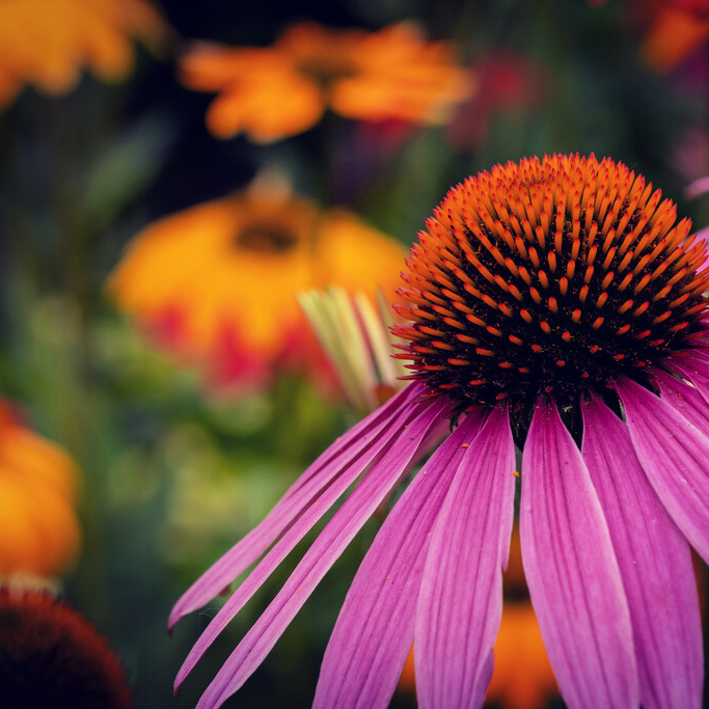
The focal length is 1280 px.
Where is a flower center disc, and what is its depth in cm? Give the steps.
Pixel: (551, 282)
Opposite edges: (394, 327), (701, 245)
Size in pixels = √((701 - 394)² + (327 - 245)²) = 318 px
Actual size ≈ 3.7 cm
Depth = focal length × actual size / size in pixels = 1280 × 3.7 / 318 = 14.9 cm
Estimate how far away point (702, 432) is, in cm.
13.8
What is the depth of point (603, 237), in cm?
15.1
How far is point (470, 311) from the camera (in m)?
0.151
